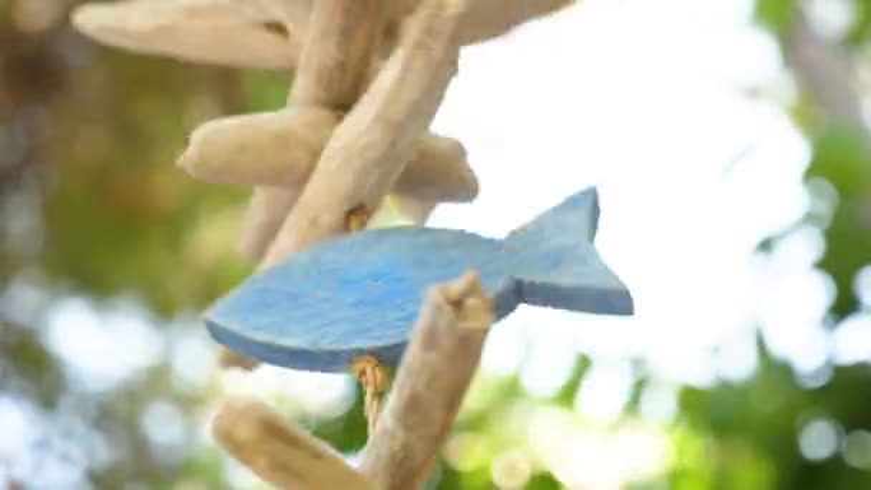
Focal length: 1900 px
Operator: Looking at this photo, what's the depth of the pale driftwood piece seen at <301, 152>, in centimetres? No need to be exact. Tell me briefly.
Robot: The camera is 48 centimeters from the pale driftwood piece seen at <301, 152>.
Operator: I'm curious how wide the pale driftwood piece seen at <301, 152> is. Report lengths in centimetres. No need to be exact. Tell me briefly.
Robot: Somewhere near 2 centimeters.
Operator: Let me know the length of the carved fish shape seen at <397, 280>. Report lengths in centimetres. No need to be exact. Tell me briefly.
Robot: Around 9 centimeters long.
Operator: How long is the rope knot seen at <371, 386>, as best you can tell, in centimetres? No need to be exact. Tell me briefly.
Robot: That's around 2 centimeters.
Operator: 2 centimeters: is the carved fish shape seen at <397, 280> wider than that? (Y/N)
Robot: Y
Operator: What is the longest measurement of the pale driftwood piece seen at <301, 152>, in centimetres? No need to be exact. Tell me briefly.
Robot: 7 centimeters, roughly.
